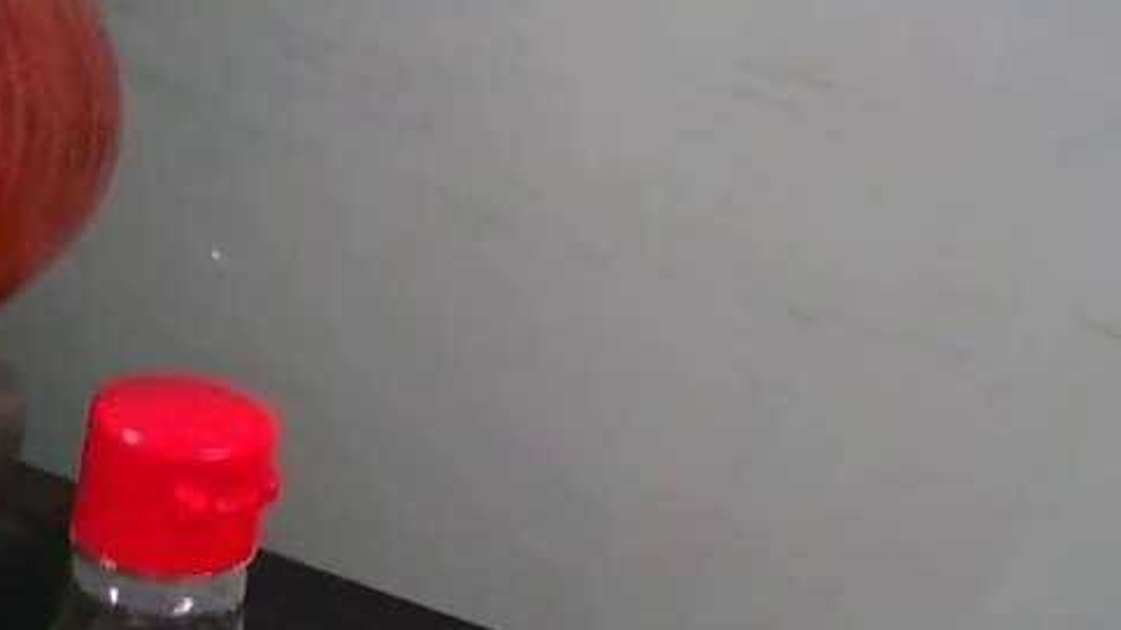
1. How wide do my fingers need to spread to hold the red cap?
about 0.029 m
2. Estimate the distance between the camera and the red cap.
about 0.134 m
